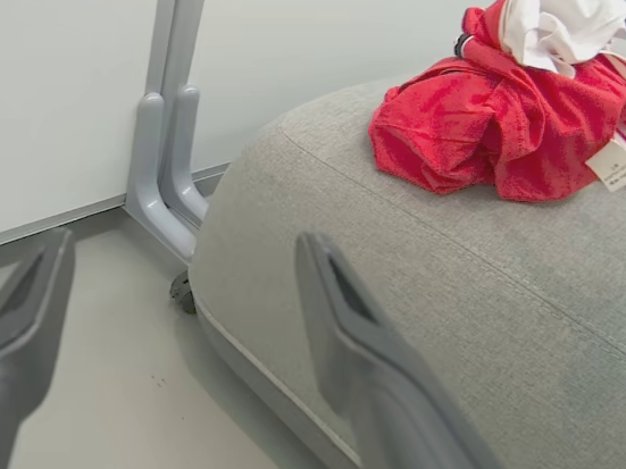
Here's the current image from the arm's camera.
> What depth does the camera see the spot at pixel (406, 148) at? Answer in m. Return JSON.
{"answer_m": 0.473}
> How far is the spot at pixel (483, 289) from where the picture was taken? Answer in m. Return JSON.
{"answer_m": 0.443}
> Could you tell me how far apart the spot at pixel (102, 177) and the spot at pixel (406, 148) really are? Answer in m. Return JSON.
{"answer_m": 0.442}
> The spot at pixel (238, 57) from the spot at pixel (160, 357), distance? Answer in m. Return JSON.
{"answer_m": 0.452}
